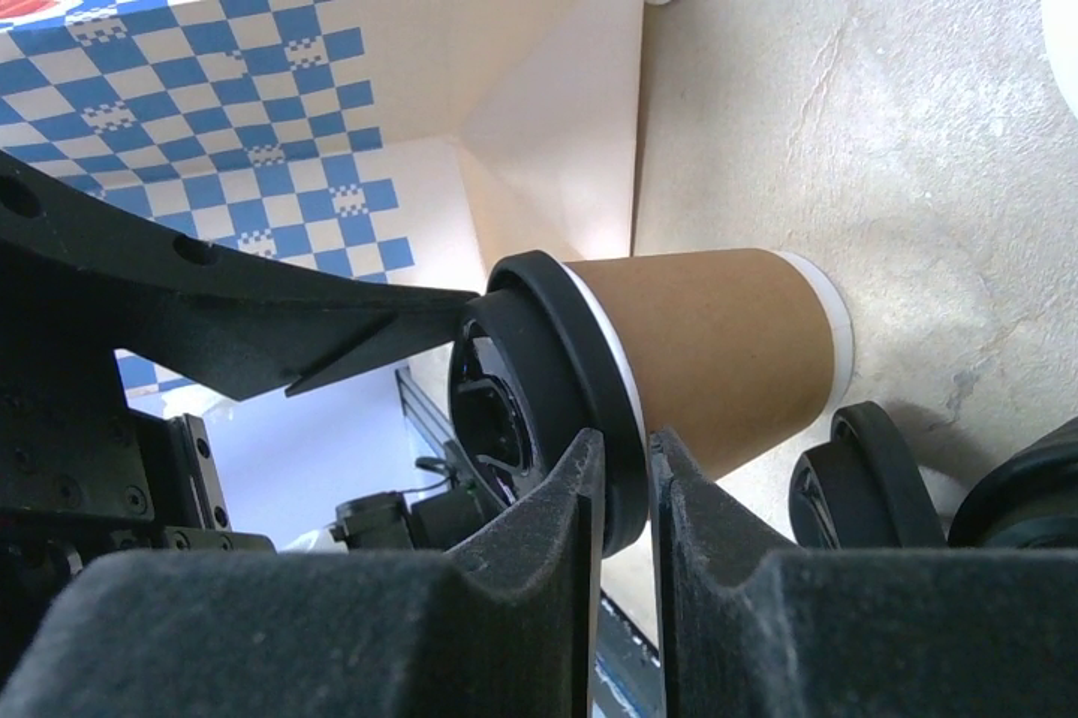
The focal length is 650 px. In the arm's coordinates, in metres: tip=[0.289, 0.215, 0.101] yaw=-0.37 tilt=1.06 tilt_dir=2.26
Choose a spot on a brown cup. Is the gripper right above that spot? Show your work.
Brown cup: pixel (726, 325)
Spot straight below the gripper: (893, 345)
Gap right in the picture ≈ -0.015 m
Gap up in the picture ≈ 0.014 m
Picture right, in the arm's axes = (cos(yaw), sin(yaw)) = (cos(-0.37), sin(-0.37)) = (0.932, -0.362)
Picture up, in the arm's axes = (-sin(yaw), cos(yaw)) = (0.362, 0.932)
Move = gap right × picture right + gap up × picture up = -0.015 × (0.932, -0.362) + 0.014 × (0.362, 0.932) = (-0.009, 0.018) m
Goal = tip + move = (0.289, 0.215) + (-0.009, 0.018) = (0.280, 0.233) m
Length of the move = √((-0.009)² + 0.018²) = 0.02012 m
Lined up (within 0.02 m)? 0.02012 ≥ 0.02, so no
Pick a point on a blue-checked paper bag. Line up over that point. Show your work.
Blue-checked paper bag: pixel (382, 141)
Spot straight below the gripper: (893, 345)
Gap right in the picture ≈ -0.168 m
Gap up in the picture ≈ 0.049 m
Picture right, in the arm's axes = (cos(yaw), sin(yaw)) = (cos(-0.37), sin(-0.37)) = (0.932, -0.362)
Picture up, in the arm's axes = (-sin(yaw), cos(yaw)) = (0.362, 0.932)
Move = gap right × picture right + gap up × picture up = -0.168 × (0.932, -0.362) + 0.049 × (0.362, 0.932) = (-0.139, 0.106) m
Goal = tip + move = (0.289, 0.215) + (-0.139, 0.106) = (0.150, 0.321) m
Length of the move = √((-0.139)² + 0.106²) = 0.175 m
Already lined up (within 0.02 m)? 0.175 ≥ 0.02, so no
